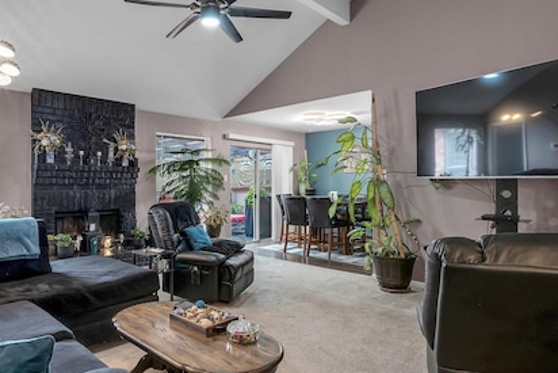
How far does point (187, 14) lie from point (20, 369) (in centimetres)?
440

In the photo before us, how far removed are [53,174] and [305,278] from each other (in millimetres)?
3456

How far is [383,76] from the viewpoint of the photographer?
502cm

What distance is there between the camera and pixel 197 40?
5.00 metres

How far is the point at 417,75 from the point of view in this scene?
4.76 metres

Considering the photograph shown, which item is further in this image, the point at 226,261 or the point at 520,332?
the point at 226,261

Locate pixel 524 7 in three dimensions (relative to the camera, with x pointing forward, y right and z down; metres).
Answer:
(4.12, 2.28, -1.67)

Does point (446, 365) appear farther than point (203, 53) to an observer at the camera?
No

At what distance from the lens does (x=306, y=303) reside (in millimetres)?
3930

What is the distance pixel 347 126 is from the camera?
797cm

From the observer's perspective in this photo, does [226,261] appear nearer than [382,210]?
Yes

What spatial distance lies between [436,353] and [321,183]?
23.5ft

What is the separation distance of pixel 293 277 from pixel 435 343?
11.0 ft

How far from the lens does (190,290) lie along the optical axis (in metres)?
3.81

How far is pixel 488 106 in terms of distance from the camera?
3953 millimetres

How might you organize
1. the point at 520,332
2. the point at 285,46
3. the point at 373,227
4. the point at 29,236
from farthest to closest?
the point at 285,46, the point at 373,227, the point at 29,236, the point at 520,332

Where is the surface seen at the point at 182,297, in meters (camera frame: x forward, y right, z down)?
(3.90, -0.99, 1.13)

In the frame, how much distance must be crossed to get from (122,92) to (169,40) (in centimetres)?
118

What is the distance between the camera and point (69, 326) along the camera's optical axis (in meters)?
2.49

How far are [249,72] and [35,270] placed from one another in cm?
423

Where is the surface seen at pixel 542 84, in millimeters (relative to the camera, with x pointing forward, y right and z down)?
(3669, 2184, -844)

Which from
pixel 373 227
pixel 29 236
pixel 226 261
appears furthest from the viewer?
pixel 373 227

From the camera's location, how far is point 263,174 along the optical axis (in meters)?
8.20
